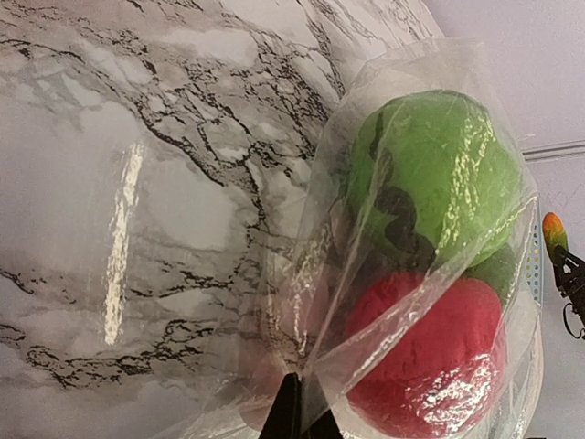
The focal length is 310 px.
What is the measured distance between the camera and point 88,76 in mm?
67

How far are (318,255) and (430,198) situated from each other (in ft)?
0.16

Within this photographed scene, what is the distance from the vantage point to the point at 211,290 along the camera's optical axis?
0.306 ft

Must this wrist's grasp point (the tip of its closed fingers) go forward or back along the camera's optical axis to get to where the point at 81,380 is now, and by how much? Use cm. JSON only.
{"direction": "back", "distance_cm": 3.2}

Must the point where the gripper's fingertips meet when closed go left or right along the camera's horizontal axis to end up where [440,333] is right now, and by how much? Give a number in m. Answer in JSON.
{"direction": "right", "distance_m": 0.046}

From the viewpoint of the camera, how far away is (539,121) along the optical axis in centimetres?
55.2

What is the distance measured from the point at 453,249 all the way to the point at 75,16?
0.15 metres

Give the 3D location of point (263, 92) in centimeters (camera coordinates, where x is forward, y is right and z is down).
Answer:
(11.4, -1.4, -5.2)

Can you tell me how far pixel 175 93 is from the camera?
0.09m

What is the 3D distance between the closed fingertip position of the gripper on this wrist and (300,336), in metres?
0.03

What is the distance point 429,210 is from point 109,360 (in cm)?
10.7

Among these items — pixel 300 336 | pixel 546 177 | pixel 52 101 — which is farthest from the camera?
pixel 546 177

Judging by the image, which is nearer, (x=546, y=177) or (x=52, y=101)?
(x=52, y=101)

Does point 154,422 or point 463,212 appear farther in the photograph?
point 463,212

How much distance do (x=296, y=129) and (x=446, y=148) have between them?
0.201 ft

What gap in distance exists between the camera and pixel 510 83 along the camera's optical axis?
0.46m

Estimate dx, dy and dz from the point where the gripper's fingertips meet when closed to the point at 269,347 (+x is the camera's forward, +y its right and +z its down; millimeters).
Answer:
(14, -12, -9)

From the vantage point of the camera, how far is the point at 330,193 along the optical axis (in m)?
0.13

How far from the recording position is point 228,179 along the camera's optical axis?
0.10 meters

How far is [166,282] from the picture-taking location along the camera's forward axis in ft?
0.27

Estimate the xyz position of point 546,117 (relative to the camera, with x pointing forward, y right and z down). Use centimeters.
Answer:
(53.4, 58.5, -25.4)

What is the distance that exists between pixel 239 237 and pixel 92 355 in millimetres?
60

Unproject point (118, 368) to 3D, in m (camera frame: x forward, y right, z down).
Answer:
(0.069, -0.050, 0.039)

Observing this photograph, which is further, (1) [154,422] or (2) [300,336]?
(2) [300,336]

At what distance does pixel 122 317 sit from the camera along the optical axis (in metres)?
0.07

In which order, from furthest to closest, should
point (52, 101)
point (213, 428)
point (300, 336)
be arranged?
point (300, 336)
point (213, 428)
point (52, 101)

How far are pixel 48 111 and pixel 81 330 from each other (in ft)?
0.19
